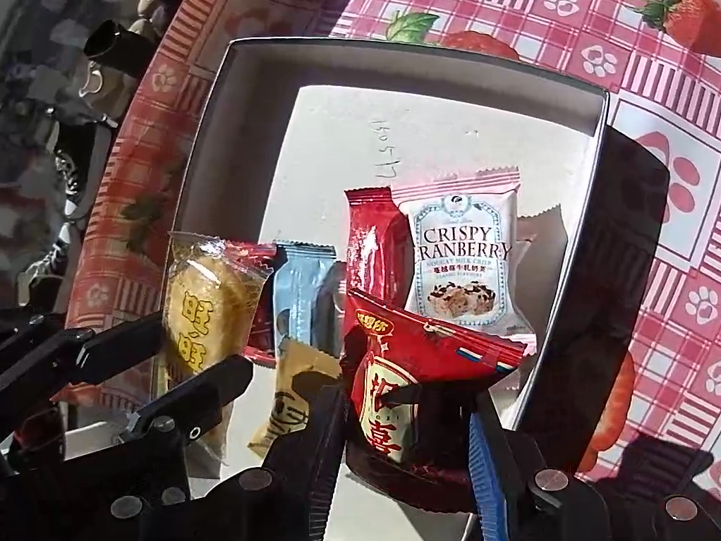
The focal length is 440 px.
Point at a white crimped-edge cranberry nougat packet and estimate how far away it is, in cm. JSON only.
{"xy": [460, 216], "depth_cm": 19.2}
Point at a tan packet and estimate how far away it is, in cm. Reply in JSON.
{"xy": [307, 369], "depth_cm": 22.0}
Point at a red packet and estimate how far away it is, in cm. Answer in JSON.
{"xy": [413, 461], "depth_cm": 10.9}
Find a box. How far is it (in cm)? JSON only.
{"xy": [303, 120], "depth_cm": 25.7}
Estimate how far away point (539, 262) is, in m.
0.22
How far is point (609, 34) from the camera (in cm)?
20.5
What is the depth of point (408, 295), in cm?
19.4
